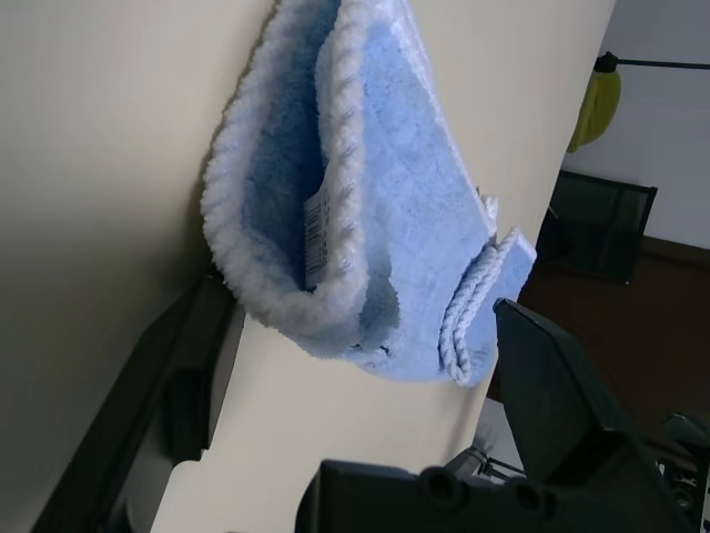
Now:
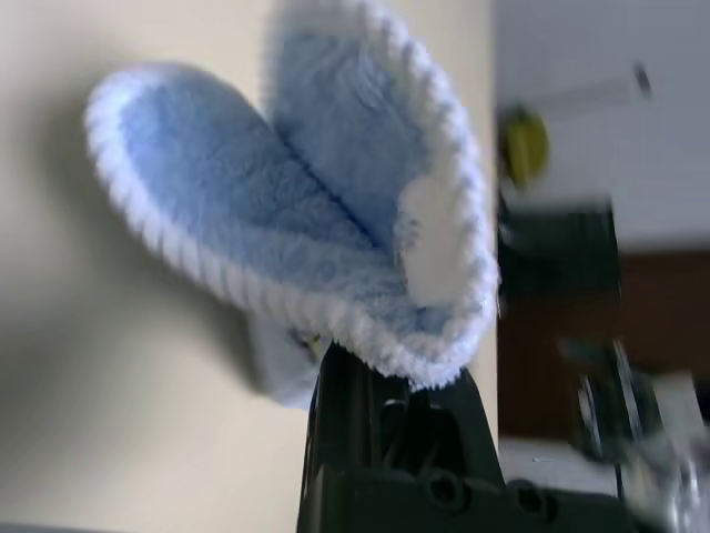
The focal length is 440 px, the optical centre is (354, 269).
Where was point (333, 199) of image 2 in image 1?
moved
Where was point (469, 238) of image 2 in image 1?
moved
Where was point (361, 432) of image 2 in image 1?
on the gripper
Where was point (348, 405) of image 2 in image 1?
on the gripper
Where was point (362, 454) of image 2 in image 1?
on the gripper
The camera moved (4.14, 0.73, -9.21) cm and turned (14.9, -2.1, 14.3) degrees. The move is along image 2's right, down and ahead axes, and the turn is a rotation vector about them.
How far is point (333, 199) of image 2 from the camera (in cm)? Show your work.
In image 1: it moved, so can't triangulate
Estimated depth ≈ 13.4 cm
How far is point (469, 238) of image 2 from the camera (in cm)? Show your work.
In image 1: it moved, so can't triangulate
Estimated depth ≈ 8.8 cm
